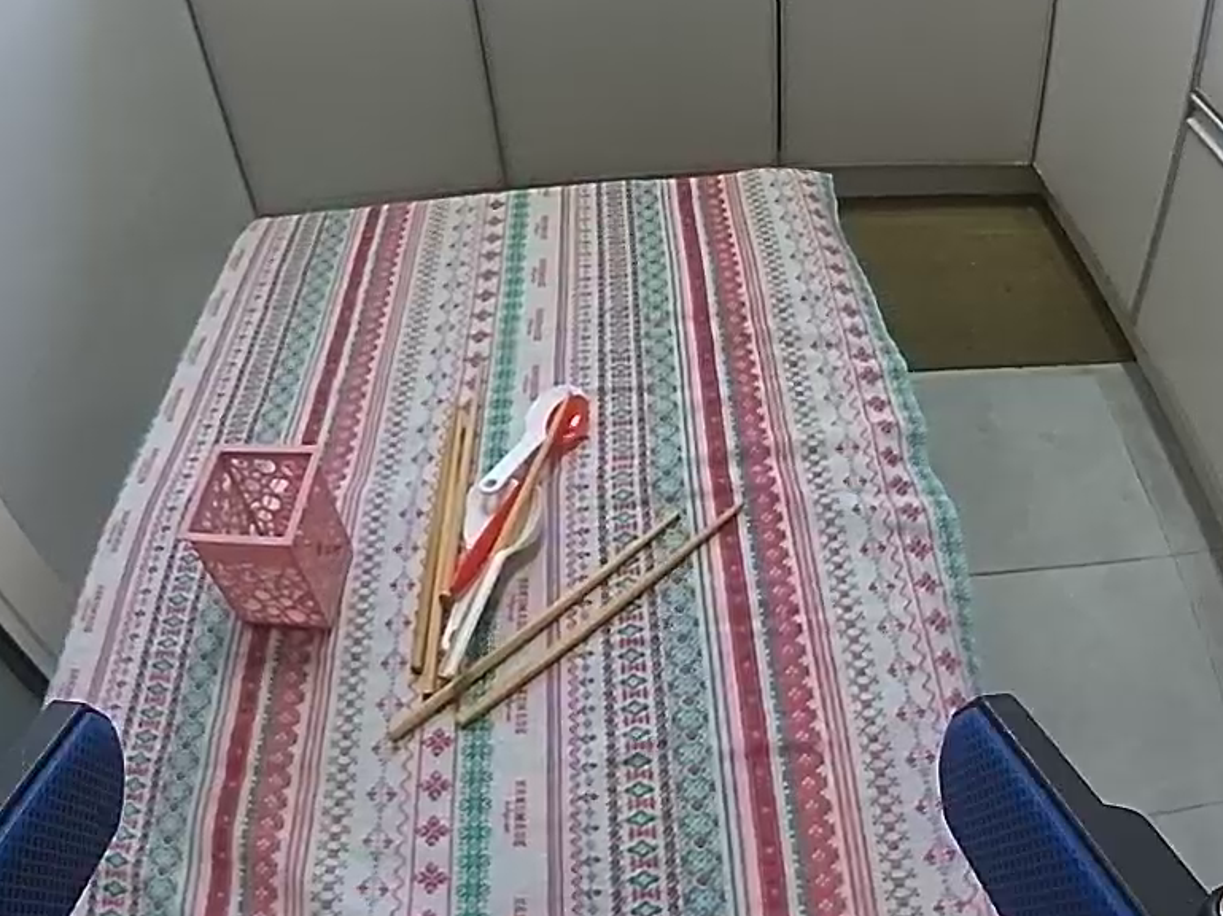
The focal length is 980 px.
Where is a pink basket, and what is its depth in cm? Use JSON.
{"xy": [271, 582], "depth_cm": 59.8}
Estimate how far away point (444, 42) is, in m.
1.28
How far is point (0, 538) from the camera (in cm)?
66.5
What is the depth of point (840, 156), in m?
1.38
